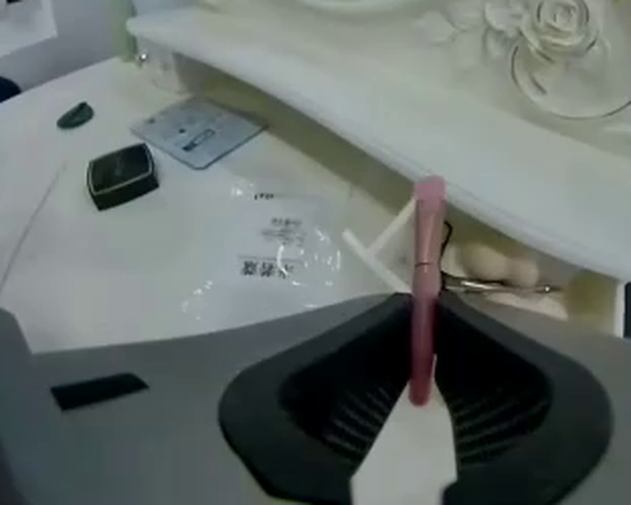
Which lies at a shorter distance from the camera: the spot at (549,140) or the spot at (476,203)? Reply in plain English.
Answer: The spot at (476,203), I think.
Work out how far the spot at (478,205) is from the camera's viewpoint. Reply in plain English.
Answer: Somewhere near 15.4 centimetres.
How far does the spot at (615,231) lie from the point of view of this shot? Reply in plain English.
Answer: 12.6 centimetres, roughly.
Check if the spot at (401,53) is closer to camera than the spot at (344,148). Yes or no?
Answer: yes
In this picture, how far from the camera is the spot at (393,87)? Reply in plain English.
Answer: The depth is 24.4 centimetres.
